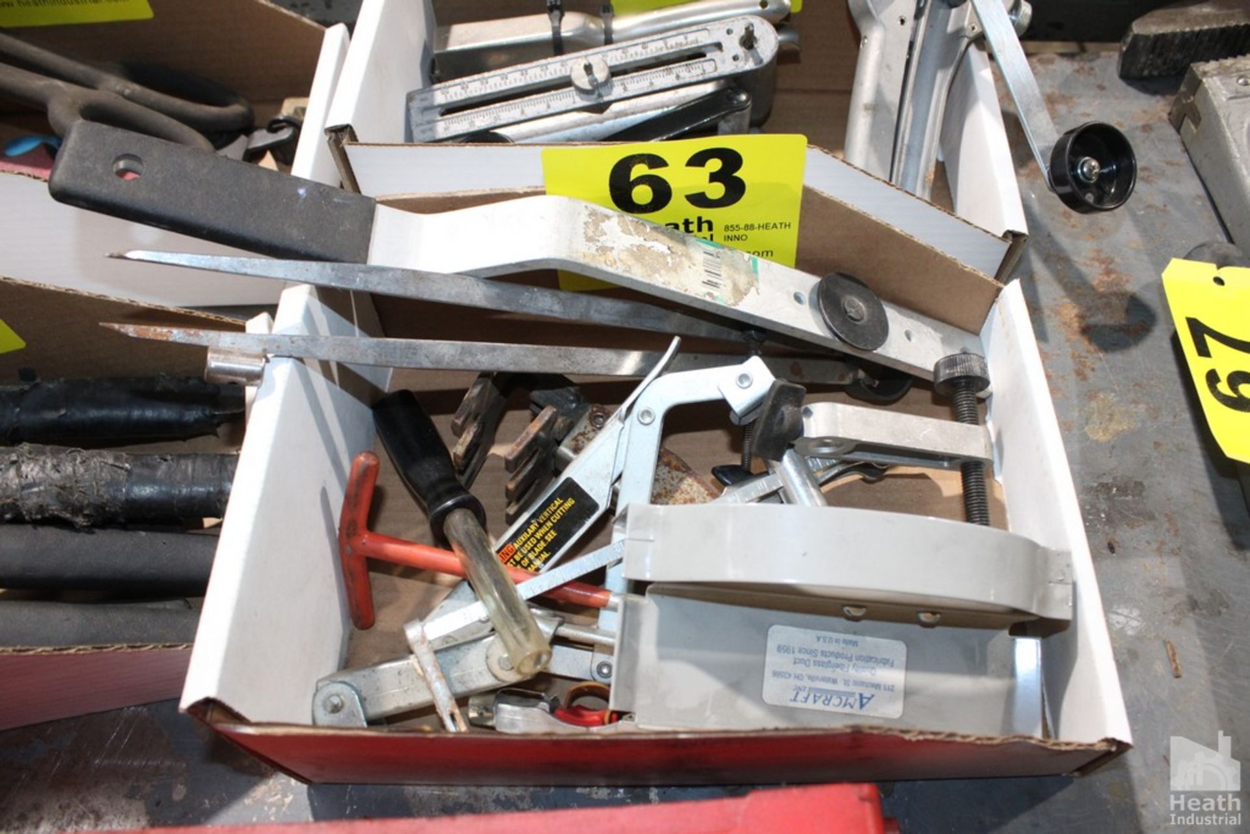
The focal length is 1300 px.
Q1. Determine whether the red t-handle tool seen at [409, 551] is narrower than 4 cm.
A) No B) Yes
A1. A) No

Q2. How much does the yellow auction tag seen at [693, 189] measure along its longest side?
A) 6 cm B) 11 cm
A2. B) 11 cm

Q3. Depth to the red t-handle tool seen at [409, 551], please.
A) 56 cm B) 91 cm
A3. A) 56 cm

